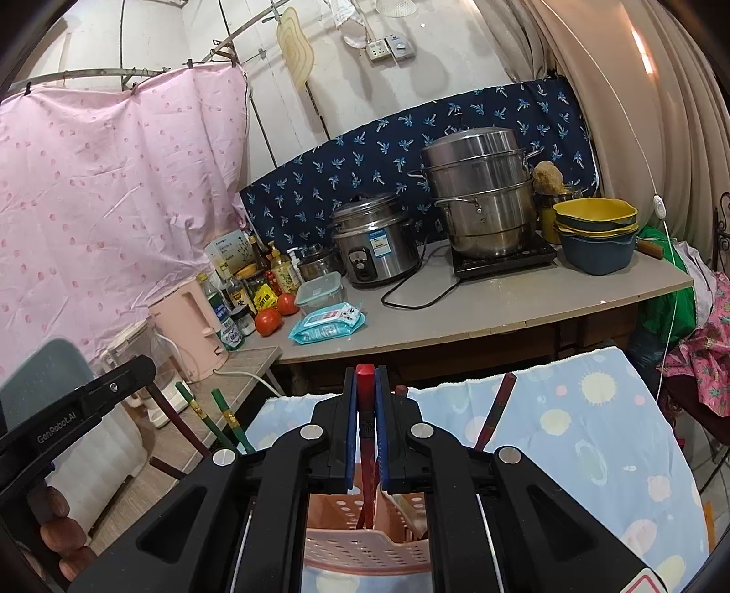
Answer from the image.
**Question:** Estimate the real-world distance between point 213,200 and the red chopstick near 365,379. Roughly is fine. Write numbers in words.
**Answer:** One thousand one hundred sixty-five millimetres

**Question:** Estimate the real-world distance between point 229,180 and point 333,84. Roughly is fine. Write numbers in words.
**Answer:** Six hundred six millimetres

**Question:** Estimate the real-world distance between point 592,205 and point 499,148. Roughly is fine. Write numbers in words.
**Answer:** Three hundred twenty-two millimetres

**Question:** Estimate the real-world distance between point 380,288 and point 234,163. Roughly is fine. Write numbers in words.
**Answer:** Eight hundred sixty-nine millimetres

